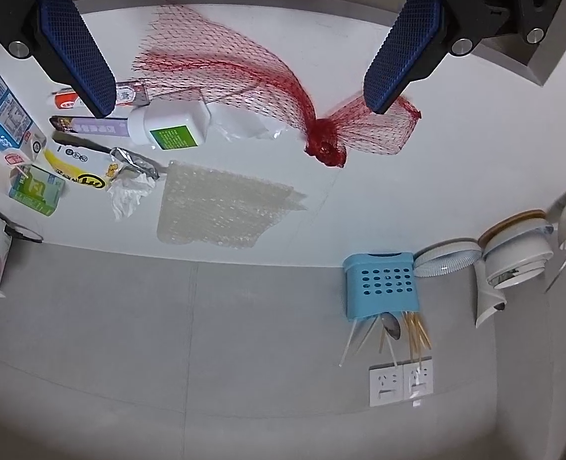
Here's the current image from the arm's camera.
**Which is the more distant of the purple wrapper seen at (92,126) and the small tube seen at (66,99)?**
The purple wrapper is further.

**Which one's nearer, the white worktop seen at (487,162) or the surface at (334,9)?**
The surface at (334,9) is the nearer one.

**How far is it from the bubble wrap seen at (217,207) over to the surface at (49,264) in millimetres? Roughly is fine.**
Estimated: 490 mm.

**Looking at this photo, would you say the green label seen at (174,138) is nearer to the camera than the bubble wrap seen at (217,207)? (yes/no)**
yes

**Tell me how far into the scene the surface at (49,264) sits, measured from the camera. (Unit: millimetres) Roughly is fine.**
It's 572 mm away.

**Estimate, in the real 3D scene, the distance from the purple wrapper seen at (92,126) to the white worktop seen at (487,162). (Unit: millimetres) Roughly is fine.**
Just about 492 mm.

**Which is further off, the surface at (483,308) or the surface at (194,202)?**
The surface at (483,308), I'd say.

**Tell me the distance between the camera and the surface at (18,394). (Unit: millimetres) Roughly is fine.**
Close to 427 mm.

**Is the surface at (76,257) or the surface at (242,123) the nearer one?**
I'd say the surface at (242,123).

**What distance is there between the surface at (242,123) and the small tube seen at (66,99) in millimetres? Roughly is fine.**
~176 mm

